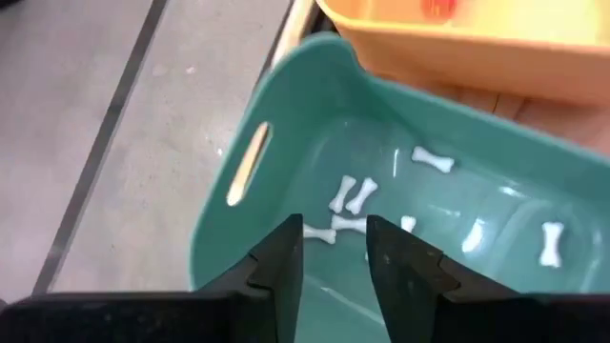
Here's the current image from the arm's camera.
From the jaws, how far left or right is the small white bone at (441, 162)?
1) 7 cm to the left
2) 7 cm to the right
Answer: 2) 7 cm to the right
Could you estimate how far the small white bone at (441, 162) is from the camera?
1) 19 cm
2) 11 cm
Answer: 1) 19 cm
Are my fingertips within 5 cm of the tiny white bone at (325, 234)?
1) Yes
2) No
Answer: 2) No
